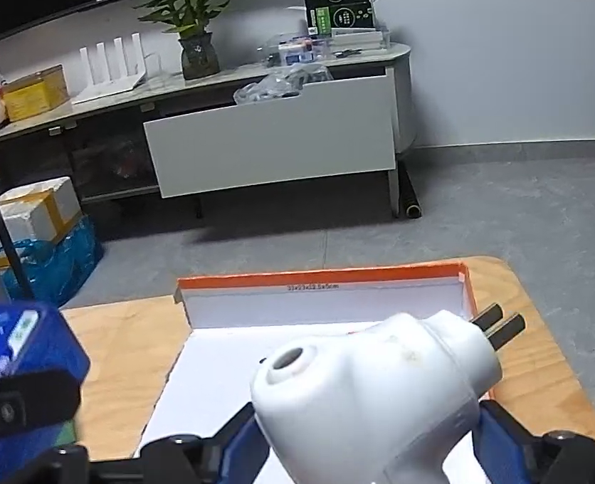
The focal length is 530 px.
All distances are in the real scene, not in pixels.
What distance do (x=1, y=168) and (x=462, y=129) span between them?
4.906 feet

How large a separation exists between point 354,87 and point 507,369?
3.135 ft

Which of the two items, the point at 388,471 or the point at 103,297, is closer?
the point at 388,471

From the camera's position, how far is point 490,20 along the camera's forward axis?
147.9 centimetres

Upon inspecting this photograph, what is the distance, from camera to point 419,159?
1.752m

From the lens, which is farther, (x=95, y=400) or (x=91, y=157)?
(x=91, y=157)

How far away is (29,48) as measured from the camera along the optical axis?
64.00 inches

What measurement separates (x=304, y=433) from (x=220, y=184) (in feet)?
4.060

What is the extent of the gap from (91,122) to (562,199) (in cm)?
138.1

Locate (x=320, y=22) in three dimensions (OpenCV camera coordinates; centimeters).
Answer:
(5.3, -65.0, 147.7)

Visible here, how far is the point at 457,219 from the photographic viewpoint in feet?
4.571

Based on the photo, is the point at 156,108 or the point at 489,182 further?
the point at 489,182

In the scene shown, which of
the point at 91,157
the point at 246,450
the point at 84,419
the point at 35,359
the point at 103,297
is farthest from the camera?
the point at 91,157

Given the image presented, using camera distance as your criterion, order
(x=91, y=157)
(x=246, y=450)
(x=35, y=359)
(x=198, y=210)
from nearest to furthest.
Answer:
1. (x=246, y=450)
2. (x=35, y=359)
3. (x=91, y=157)
4. (x=198, y=210)

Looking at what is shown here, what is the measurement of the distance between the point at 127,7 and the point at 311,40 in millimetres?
642

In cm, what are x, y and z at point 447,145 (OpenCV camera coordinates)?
(49.6, -33.0, 171.8)

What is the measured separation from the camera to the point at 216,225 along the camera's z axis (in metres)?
1.580

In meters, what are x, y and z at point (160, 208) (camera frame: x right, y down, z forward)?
(-0.464, -0.115, 1.754)

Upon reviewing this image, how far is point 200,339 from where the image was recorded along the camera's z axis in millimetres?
425

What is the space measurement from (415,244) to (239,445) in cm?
122.9

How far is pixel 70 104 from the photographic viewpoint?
60.95 inches

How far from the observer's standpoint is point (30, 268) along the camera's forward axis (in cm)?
124.8

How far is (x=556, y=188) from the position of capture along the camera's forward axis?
4.839 feet
